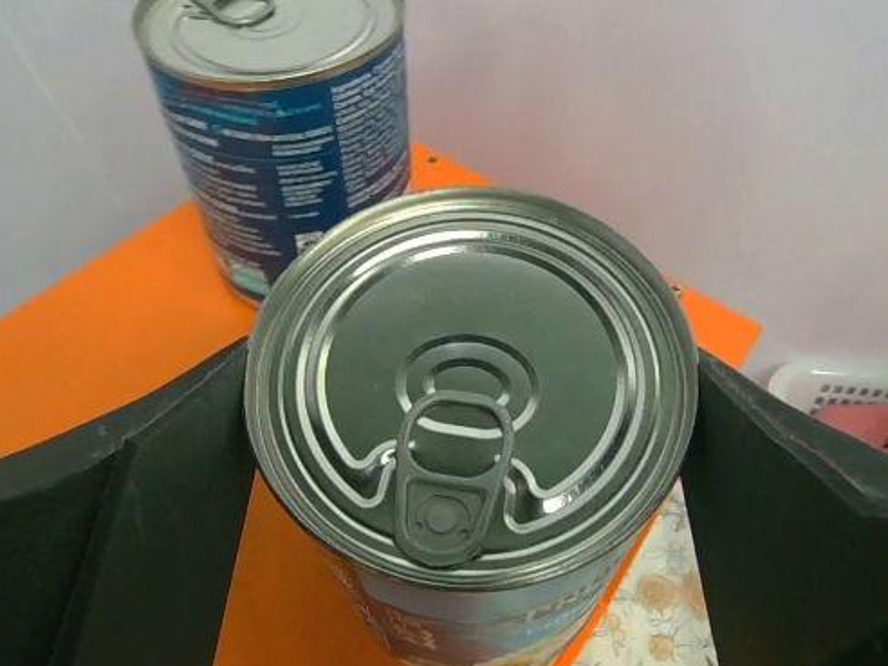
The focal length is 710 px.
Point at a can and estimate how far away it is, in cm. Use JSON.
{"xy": [271, 47], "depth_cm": 21.1}
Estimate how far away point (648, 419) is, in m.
0.13
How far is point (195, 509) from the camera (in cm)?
10.7
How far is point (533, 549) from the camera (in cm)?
11.3
